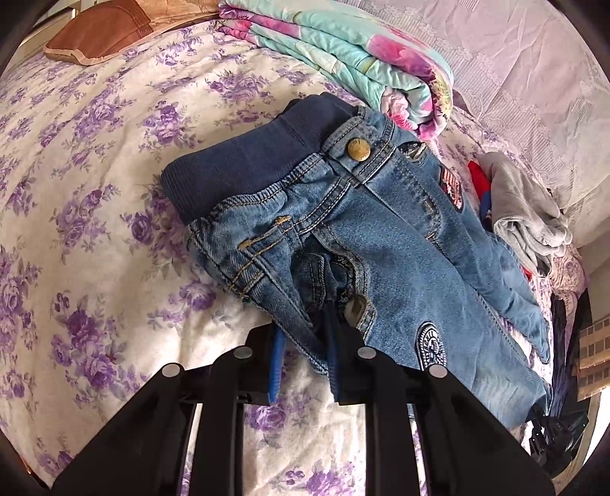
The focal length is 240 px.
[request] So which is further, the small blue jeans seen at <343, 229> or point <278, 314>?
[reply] The small blue jeans seen at <343, 229>.
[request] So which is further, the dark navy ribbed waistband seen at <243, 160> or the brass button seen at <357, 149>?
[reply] The brass button.
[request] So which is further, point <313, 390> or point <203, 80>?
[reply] Point <203, 80>.
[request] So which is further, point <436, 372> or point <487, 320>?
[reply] Point <487, 320>.
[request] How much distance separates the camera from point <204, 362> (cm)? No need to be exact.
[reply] 10 cm.
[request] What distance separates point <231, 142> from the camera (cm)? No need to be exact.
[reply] 12 cm.
